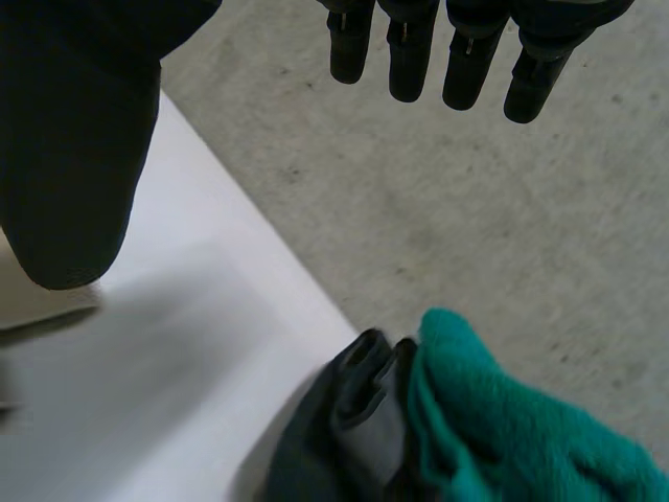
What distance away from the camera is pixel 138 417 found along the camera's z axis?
21.8 cm

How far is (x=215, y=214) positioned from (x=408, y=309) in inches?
11.65

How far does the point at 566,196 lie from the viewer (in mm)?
524

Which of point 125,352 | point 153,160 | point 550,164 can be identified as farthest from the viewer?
point 550,164

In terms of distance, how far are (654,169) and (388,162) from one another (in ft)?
1.069

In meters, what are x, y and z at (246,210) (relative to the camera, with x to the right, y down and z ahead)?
(-0.114, -0.050, 0.556)

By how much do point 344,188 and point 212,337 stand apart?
1.043 ft

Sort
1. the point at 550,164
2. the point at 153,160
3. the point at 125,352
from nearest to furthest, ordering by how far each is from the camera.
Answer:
the point at 125,352 < the point at 153,160 < the point at 550,164

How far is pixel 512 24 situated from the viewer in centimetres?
50.2

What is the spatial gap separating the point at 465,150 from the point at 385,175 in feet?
0.356

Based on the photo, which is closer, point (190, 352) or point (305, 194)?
point (190, 352)

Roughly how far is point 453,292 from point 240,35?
0.459m

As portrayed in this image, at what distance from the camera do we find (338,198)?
576mm

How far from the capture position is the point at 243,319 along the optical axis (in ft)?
1.205

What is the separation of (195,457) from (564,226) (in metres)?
0.505

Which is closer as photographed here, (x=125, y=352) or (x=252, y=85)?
(x=125, y=352)

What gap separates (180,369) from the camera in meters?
0.265

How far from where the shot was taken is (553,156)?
51.8 centimetres

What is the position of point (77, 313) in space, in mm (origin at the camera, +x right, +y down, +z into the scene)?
(-143, 37, 231)

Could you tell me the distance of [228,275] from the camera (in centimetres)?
39.7

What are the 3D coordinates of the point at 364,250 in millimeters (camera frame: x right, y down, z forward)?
(47, 4, 583)

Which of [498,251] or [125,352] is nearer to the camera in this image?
[125,352]

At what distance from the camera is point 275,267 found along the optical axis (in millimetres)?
512
